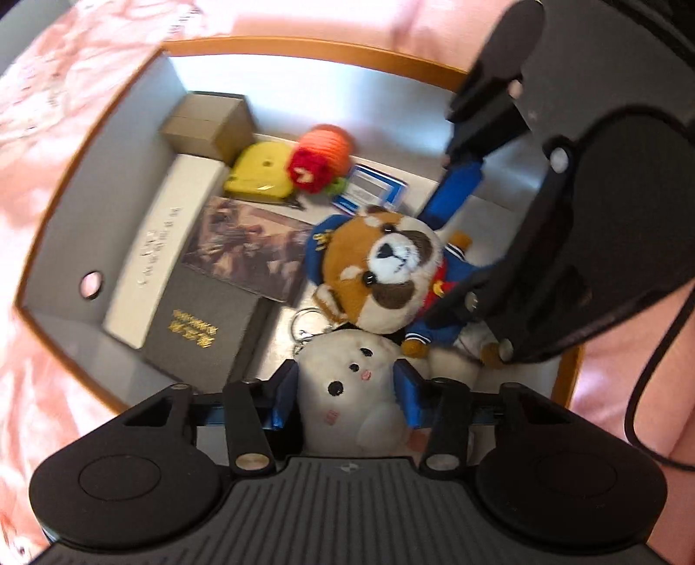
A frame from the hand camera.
Of pixel x=533, y=220 and pixel x=455, y=337, the one with the larger depth is pixel x=455, y=337.
Out of the white plush near x=352, y=383 and pixel x=99, y=309, the one further from the camera is pixel x=99, y=309.
Of pixel x=345, y=162 and pixel x=284, y=41, the lower depth value goes to pixel x=284, y=41.
The depth of pixel x=407, y=23 exceeds that of pixel x=366, y=409 by 1.6 inches.
Between the white plush near x=352, y=383 and pixel x=99, y=309, the distance is 8.0 inches.
